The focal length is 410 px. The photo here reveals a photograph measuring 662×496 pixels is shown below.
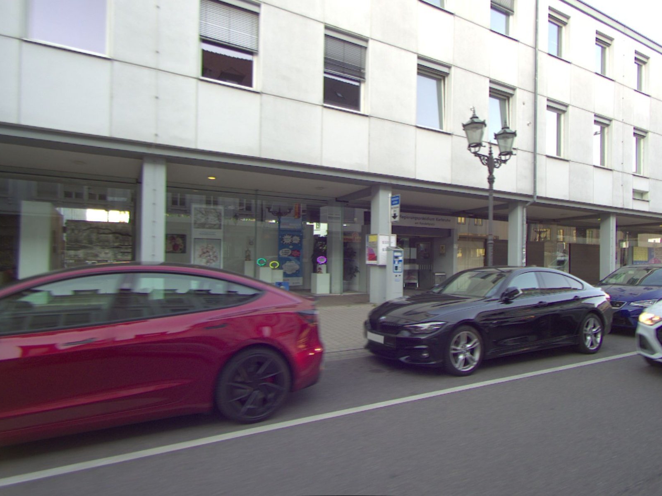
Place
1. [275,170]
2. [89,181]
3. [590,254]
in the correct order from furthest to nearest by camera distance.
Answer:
[590,254]
[89,181]
[275,170]

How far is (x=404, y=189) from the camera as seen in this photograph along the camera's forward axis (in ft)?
44.1

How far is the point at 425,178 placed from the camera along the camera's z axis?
1266 centimetres

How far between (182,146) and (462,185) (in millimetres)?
8783

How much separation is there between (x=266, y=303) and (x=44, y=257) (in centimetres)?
957

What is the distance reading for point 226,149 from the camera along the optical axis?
977 centimetres

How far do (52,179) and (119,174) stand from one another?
2.23 metres

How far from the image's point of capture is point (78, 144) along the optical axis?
8.79 metres

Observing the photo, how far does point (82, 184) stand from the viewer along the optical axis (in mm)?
12877

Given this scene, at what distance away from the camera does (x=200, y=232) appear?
12.6 m

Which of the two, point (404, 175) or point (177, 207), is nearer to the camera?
point (404, 175)

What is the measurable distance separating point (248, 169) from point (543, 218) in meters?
16.6

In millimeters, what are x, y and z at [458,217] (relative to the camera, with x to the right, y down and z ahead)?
(5701, -1301, 17893)

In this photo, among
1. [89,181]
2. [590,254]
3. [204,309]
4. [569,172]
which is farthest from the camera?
[590,254]

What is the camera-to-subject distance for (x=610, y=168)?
17565 mm

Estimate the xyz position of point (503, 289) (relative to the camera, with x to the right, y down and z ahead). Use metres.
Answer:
(2.55, 0.59, 5.91)

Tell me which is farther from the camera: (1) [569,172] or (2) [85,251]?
(1) [569,172]

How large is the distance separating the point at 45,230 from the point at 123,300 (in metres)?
9.44

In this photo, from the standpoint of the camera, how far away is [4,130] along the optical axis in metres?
7.98

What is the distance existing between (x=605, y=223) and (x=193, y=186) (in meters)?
17.7

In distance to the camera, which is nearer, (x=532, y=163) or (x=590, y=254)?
(x=532, y=163)

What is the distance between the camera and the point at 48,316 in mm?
4468

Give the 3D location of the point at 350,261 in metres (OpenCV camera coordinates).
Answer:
(0.77, 0.50, 16.11)
